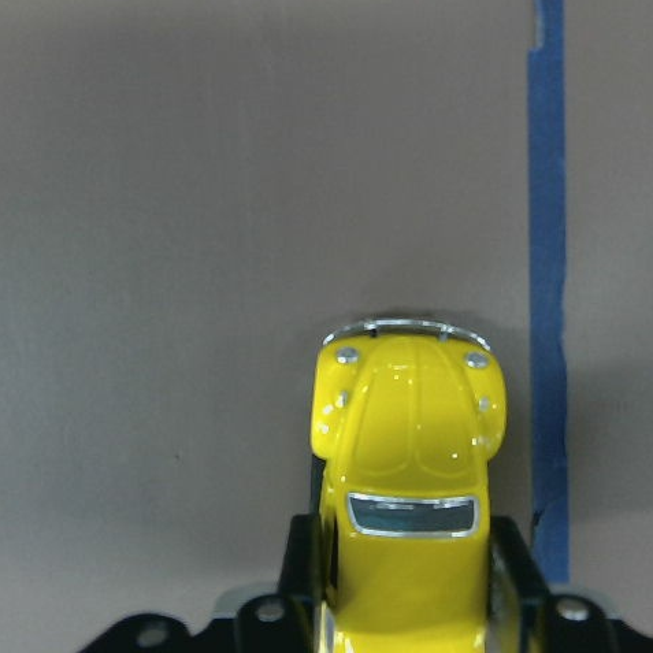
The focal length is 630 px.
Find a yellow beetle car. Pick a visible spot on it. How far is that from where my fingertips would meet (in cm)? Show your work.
Where the fingertips would meet: at (400, 554), depth ≈ 16.0 cm
Yellow beetle car: at (410, 392), depth ≈ 14.9 cm
Forward = object depth − fingertip depth = 14.9 − 16.0 = -1.1 cm
Right of the fingertips ≈ 0.1 cm
Down from the fingertips ≈ -4.2 cm
Straight-line distance = √(forward² + right² + down²) = √((-1.1)² + 0.1² + (-4.2)²) = 4.3 cm
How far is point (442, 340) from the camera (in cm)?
16.1
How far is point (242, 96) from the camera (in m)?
0.17
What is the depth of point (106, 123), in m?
0.17
